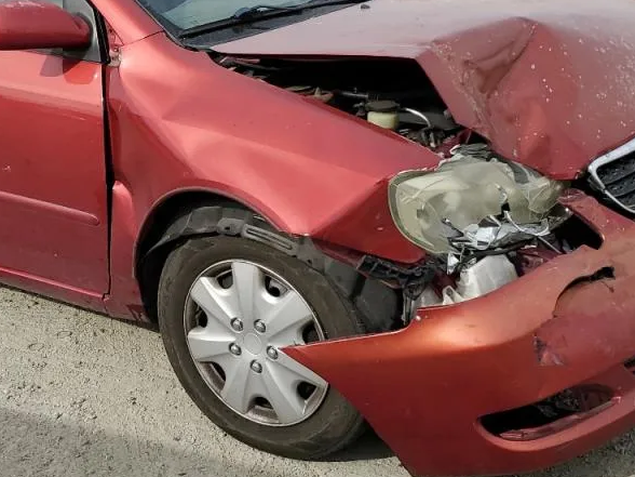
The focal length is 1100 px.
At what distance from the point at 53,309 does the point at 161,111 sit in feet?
4.47

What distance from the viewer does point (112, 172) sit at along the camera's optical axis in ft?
10.6

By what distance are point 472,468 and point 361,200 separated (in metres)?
0.73

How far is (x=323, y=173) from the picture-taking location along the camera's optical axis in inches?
110

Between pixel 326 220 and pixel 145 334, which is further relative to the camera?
pixel 145 334

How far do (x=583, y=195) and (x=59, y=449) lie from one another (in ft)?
5.42

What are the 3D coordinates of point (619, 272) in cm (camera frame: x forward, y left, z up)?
(279, -72, -8)

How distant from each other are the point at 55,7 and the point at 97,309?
38.4 inches

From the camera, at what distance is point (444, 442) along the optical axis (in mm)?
2829

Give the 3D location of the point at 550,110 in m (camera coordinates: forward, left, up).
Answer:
(2.94, -0.60, 0.33)

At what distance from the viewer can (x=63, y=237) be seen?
3405 millimetres

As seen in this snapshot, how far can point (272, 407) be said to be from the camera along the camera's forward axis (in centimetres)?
312

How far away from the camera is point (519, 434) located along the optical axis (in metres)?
2.80

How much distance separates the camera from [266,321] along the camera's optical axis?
2.99 m

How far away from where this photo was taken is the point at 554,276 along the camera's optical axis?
108 inches

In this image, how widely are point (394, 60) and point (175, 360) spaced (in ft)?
3.61

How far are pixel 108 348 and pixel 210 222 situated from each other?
1.06 metres

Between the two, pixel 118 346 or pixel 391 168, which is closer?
pixel 391 168

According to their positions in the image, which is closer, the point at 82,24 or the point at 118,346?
the point at 82,24

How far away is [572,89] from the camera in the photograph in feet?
9.92

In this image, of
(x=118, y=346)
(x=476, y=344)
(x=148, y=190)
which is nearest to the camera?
(x=476, y=344)

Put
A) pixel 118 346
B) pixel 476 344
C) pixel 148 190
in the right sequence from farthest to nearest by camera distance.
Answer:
1. pixel 118 346
2. pixel 148 190
3. pixel 476 344

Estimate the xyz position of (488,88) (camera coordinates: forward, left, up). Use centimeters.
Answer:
(293, -44, 39)
